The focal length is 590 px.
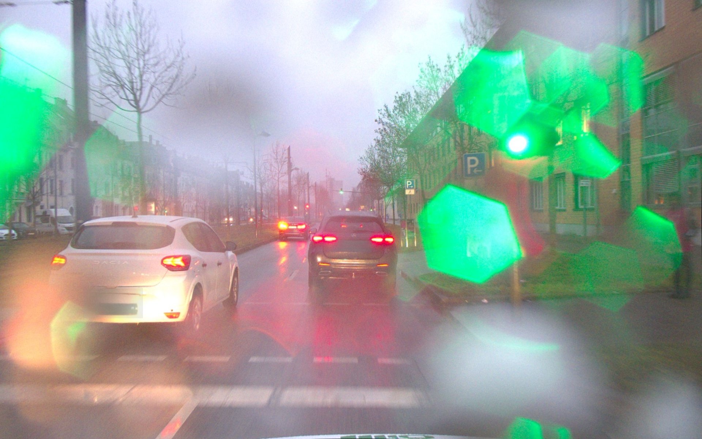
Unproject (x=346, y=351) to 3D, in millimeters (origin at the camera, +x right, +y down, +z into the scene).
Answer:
(-201, 2449, 11219)

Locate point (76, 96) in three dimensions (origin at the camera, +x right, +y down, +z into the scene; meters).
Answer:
(-5.61, -2.28, 11.83)

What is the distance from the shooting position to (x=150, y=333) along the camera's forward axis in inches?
249

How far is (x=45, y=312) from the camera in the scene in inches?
248

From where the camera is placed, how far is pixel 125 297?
20.6 feet

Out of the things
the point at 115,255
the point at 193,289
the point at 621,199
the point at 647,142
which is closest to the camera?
the point at 115,255

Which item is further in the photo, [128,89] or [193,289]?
[128,89]

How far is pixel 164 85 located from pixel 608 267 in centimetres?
1280

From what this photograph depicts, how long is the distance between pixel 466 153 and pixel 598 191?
16.3 m

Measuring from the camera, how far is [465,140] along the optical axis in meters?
15.3

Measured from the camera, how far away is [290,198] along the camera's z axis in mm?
11543

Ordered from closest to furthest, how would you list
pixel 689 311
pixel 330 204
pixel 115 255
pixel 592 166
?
pixel 115 255, pixel 689 311, pixel 330 204, pixel 592 166

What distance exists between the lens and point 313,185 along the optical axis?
11.5 metres

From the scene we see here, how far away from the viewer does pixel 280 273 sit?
11.4 metres

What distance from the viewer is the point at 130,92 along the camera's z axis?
17.1 metres

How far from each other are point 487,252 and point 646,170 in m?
13.4

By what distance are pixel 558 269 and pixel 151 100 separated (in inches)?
479

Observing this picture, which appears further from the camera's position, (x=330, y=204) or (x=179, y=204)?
(x=330, y=204)

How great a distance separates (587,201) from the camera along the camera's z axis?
31.5 meters

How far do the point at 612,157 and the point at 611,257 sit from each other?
1282 centimetres

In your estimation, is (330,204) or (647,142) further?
(647,142)

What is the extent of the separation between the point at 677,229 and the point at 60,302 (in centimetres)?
928

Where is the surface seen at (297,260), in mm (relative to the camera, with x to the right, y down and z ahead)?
(-1144, 814, 11372)
